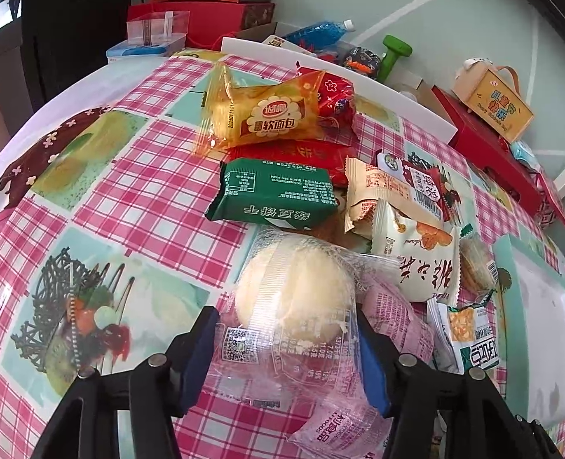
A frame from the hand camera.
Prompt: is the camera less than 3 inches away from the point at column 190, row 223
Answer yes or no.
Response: no

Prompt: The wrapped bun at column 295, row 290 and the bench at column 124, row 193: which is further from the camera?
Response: bench

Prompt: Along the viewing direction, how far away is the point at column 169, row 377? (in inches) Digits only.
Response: 2.4

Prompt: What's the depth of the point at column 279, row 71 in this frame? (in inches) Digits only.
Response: 11.1

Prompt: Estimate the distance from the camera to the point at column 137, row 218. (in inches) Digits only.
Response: 5.8

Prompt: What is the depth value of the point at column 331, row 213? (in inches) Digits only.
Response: 6.2

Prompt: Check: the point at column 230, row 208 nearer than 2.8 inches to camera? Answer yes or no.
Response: no

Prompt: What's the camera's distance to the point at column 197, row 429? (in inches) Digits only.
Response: 3.6

